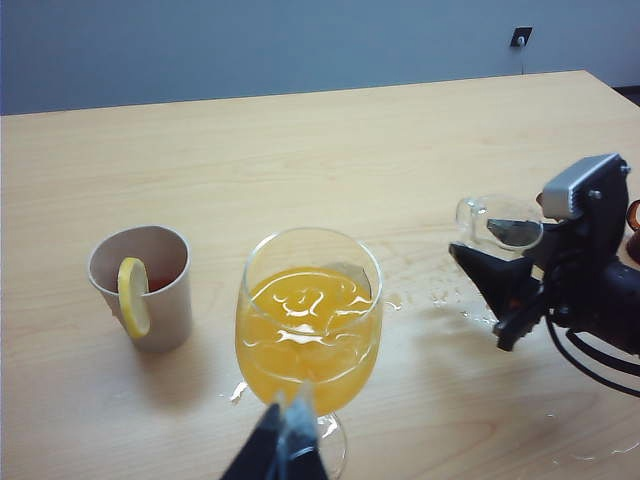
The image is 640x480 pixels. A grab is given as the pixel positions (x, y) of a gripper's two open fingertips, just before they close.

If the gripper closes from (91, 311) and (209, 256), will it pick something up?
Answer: Yes

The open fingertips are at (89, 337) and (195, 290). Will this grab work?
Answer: No

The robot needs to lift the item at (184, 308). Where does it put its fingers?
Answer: [[77, 288], [202, 252]]

